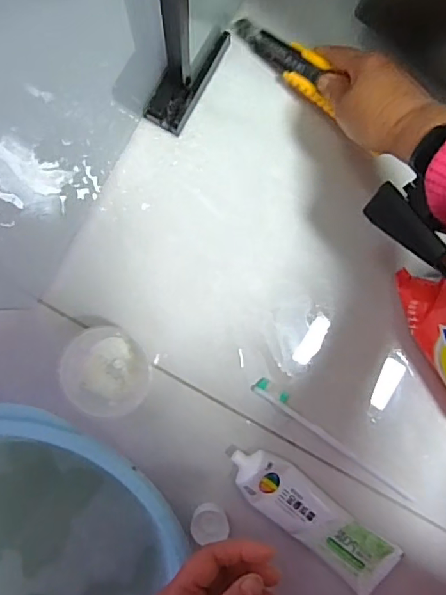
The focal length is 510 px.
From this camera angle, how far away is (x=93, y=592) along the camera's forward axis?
1.434ft

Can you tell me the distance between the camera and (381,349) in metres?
0.492

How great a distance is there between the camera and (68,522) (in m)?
0.441

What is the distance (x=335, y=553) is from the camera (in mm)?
461

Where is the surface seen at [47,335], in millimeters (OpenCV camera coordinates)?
(-162, 35, 471)

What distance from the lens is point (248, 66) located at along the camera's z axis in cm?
48.2

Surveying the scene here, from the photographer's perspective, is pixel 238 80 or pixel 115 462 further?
pixel 238 80

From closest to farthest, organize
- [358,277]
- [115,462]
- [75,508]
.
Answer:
[115,462] → [75,508] → [358,277]

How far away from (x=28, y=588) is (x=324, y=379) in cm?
32.2

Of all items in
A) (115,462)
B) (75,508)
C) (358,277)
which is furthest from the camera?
(358,277)

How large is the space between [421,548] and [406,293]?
0.242 metres

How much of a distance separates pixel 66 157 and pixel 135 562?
0.368 meters

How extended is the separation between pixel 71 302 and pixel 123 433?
0.425 ft

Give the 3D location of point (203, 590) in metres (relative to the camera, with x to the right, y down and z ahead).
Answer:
(-0.013, 0.187, 0.322)

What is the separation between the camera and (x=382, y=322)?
1.608 ft

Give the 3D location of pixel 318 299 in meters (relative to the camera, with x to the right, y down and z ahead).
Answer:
(0.091, 0.002, 0.492)

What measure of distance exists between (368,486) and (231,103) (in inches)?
14.98

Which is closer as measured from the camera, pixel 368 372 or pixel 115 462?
pixel 115 462

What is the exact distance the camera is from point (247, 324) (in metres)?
0.486

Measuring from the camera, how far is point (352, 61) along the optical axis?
0.420m

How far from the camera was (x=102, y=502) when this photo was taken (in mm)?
437

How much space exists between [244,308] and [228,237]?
0.068 metres
